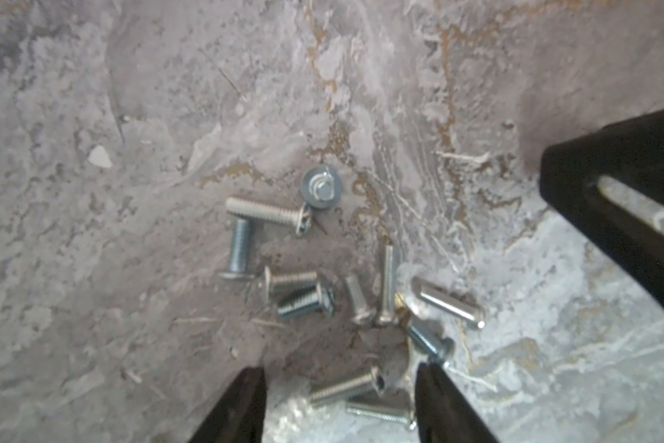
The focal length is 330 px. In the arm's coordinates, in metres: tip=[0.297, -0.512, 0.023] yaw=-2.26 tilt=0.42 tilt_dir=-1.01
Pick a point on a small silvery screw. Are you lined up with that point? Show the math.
Small silvery screw: pixel (307, 300)
Where the gripper would land: (338, 367)
Offset right in the picture ~ -0.009 m
Offset up in the picture ~ 0.020 m
Picture right, in the arm's axes = (cos(yaw), sin(yaw)) = (cos(-2.26), sin(-2.26)) = (-0.636, -0.772)
Picture up, in the arm's axes = (-sin(yaw), cos(yaw)) = (0.772, -0.636)
Move = offset right * picture right + offset up * picture up = -0.009 * (-0.636, -0.772) + 0.020 * (0.772, -0.636) = (0.021, -0.006) m
Goal = tip + move = (0.297, -0.512) + (0.021, -0.006) = (0.318, -0.518) m
Distance to move = sqrt(0.021**2 + (-0.006)**2) = 0.022 m
Lined up (within 0.02 m)? 0.022 >= 0.02, so no
